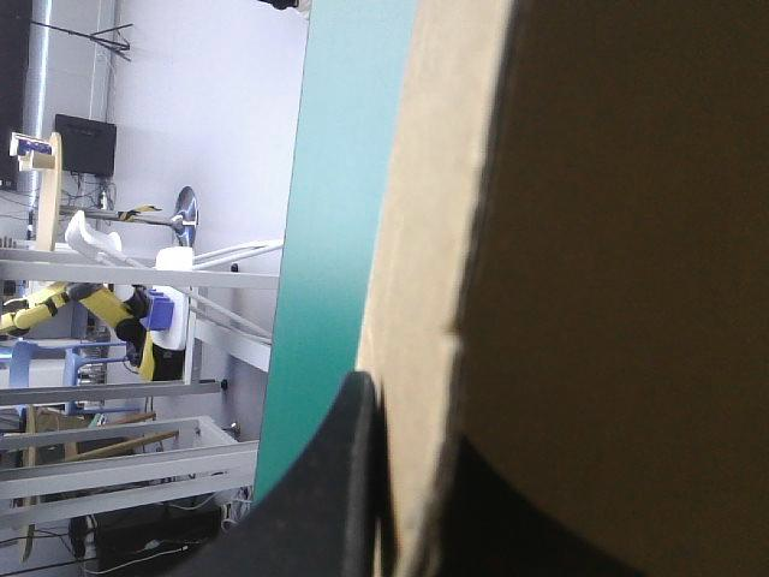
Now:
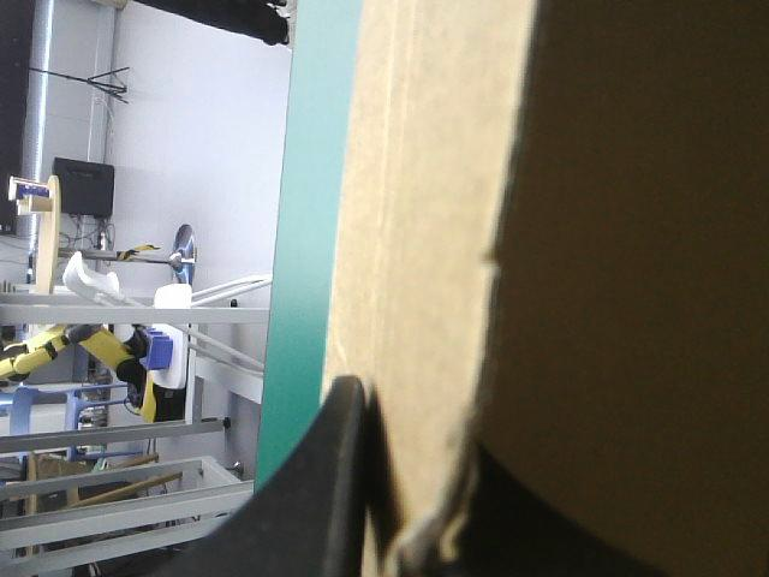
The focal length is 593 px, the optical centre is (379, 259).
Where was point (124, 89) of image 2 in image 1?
[127, 46]
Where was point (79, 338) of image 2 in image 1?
[80, 296]
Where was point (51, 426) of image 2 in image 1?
[49, 380]
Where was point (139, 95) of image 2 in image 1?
[143, 54]
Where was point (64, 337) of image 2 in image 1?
[64, 294]
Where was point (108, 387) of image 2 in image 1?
[107, 345]
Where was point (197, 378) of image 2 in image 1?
[196, 340]
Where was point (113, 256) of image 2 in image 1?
[114, 216]
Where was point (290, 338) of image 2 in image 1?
[298, 309]
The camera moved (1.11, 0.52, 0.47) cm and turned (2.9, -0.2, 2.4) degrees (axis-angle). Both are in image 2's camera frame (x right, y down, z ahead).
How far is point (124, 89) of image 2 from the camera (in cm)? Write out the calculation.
Same point in image 1: (127, 46)
Lens distortion: small
Corrected for the turn = (127, 46) rotated by (-2.9, 0.2, -2.4) degrees = (126, 90)
Disparity in x = 126 - 124 = 2 px, too small to triangulate
Depth by eye ~ 431.9 cm
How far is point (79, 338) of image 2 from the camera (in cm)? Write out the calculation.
Same point in image 1: (80, 296)
Lens distortion: small
Corrected for the turn = (80, 296) rotated by (-2.9, 0.2, -2.4) degrees = (84, 339)
Disparity in x = 84 - 79 = 5 px, too small to triangulate
Depth by eye ~ 276.0 cm
